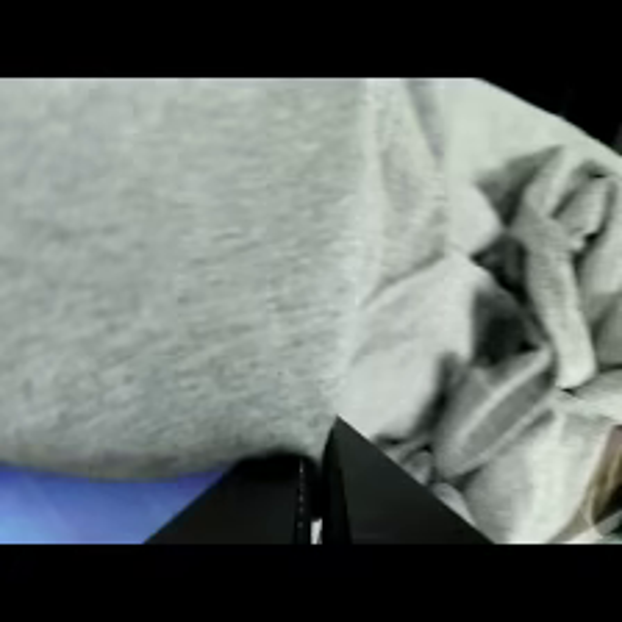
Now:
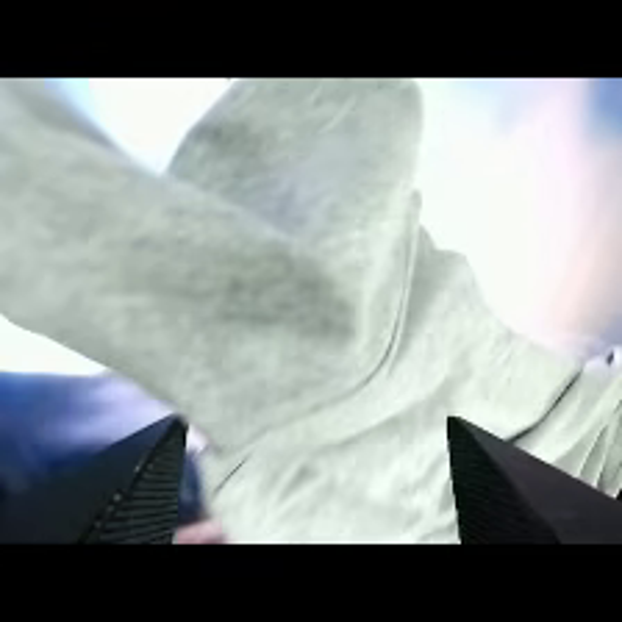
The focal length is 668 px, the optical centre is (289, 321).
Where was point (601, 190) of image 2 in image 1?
out of view
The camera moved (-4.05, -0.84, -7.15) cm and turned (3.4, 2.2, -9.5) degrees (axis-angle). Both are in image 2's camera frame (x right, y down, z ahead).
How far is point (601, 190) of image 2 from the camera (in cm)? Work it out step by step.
Match in image 1: out of view, so can't triangulate
Depth ≈ 44.2 cm
